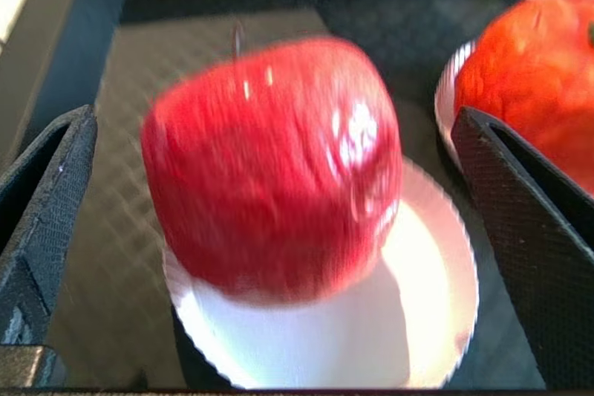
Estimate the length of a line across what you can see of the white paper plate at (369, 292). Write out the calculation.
Physical size ≈ 9.8 cm
Endpoints: (204, 355), (473, 253)
Size in pixels = √((473 - 204)² + (355 - 253)²) = 288 px
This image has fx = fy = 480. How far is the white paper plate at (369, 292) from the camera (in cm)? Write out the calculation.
Distance from the camera = focal length × physical size / size in pixels = 480 × 9.8 / 288 = 16.3 cm
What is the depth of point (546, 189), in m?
0.093
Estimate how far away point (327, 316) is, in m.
0.160
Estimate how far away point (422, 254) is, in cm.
17.1
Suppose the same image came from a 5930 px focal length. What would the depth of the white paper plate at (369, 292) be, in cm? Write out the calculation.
Distance from the camera = focal length × physical size / size in pixels = 5930 × 9.8 / 288 = 201.8 cm
